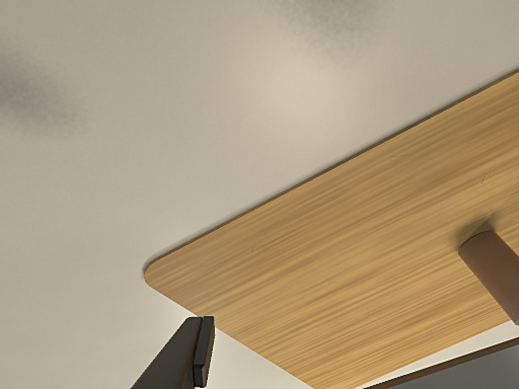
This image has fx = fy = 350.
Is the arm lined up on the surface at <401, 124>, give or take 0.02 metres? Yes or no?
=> No.
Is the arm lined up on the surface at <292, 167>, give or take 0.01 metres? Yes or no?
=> No.
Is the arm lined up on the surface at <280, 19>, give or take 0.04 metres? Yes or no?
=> No.
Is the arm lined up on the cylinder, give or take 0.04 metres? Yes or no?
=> No.
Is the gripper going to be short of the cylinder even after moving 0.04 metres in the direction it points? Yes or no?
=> Yes.
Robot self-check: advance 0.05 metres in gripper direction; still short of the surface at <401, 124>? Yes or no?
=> Yes.
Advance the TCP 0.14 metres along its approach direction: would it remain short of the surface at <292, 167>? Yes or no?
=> No.
